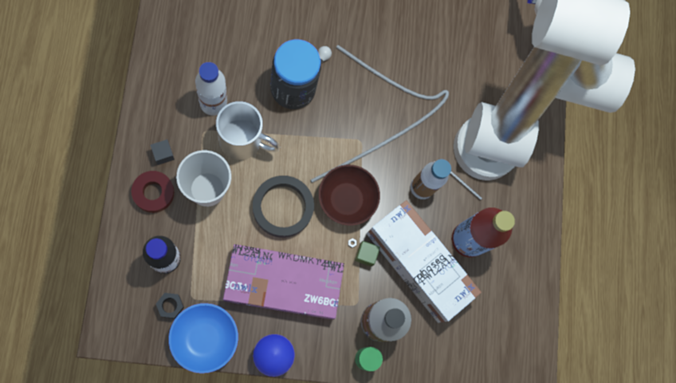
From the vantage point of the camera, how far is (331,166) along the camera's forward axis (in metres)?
1.295

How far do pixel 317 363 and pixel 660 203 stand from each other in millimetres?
1278

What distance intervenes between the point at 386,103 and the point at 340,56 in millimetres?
121

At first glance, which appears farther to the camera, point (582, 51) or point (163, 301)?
point (163, 301)

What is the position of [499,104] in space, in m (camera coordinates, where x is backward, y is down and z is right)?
(-1.173, -0.140, 0.259)

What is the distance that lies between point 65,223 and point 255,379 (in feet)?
2.031

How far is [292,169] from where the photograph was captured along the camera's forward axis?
1.286m

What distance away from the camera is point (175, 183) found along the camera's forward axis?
49.49 inches

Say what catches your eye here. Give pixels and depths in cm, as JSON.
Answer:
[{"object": "ball", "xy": [273, 355], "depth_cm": 115.0}, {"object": "jar", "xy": [295, 74], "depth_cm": 118.4}, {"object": "box", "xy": [284, 282], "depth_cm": 120.2}]

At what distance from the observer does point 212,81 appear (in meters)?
1.158

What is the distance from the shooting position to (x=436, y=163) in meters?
1.172

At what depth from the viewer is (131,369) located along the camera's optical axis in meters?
1.795

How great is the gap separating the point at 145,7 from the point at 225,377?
3.081 feet

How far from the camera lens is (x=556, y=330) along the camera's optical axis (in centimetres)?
127.9

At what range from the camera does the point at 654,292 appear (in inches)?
78.45

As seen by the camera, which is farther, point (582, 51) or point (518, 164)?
point (518, 164)

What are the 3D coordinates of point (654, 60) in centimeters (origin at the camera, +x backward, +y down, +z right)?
(-214.5, -38.4, 92.9)

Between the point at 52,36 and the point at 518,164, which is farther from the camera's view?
the point at 52,36
